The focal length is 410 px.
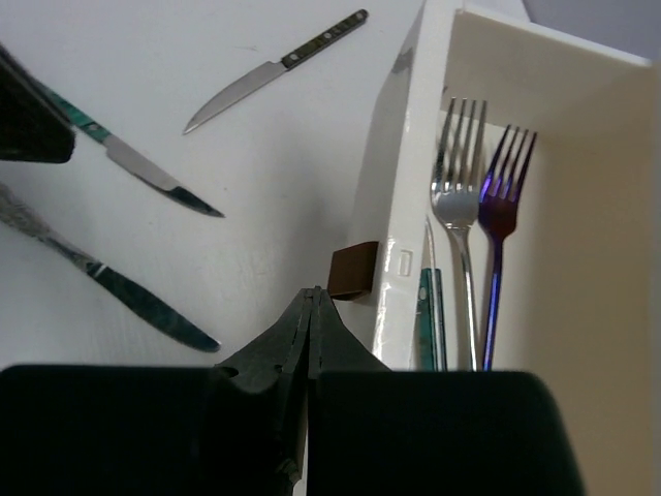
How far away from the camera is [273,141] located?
379 mm

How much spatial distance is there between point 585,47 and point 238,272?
0.28 meters

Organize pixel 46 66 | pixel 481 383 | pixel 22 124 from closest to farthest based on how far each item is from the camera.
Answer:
pixel 481 383 < pixel 22 124 < pixel 46 66

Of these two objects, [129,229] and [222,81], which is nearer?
[129,229]

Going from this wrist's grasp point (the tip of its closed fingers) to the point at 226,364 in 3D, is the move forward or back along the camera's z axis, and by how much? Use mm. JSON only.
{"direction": "back", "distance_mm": 68}

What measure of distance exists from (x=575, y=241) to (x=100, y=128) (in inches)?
14.49

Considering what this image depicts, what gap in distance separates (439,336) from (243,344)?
7.44 inches

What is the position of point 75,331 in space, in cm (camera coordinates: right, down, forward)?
(-19.7, 5.9, 30.9)

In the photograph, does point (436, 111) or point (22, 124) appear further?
point (436, 111)

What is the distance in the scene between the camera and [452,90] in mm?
213

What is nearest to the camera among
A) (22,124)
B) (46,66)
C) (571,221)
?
(22,124)

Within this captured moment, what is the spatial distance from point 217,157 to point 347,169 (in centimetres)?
12.1

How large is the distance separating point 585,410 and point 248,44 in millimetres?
402

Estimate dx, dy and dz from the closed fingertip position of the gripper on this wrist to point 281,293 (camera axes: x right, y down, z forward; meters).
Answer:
(-0.036, 0.018, 0.201)

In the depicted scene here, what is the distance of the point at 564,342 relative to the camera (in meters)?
0.21

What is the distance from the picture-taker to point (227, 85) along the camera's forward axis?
381 mm

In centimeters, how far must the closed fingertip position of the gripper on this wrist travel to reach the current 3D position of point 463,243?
10.2

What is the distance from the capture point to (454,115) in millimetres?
226

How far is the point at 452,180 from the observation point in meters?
0.22

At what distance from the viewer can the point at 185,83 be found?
0.37 metres

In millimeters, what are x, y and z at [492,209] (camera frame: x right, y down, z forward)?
(88, -24, 220)

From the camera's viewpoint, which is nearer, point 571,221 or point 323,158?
point 571,221

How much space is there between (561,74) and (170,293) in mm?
303

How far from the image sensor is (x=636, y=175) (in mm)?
200

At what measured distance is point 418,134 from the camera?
0.15 m

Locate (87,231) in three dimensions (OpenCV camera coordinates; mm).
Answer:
(-198, -18, 326)

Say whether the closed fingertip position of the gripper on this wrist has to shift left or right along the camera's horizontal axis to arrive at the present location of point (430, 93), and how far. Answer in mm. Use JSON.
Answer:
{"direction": "right", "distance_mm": 45}
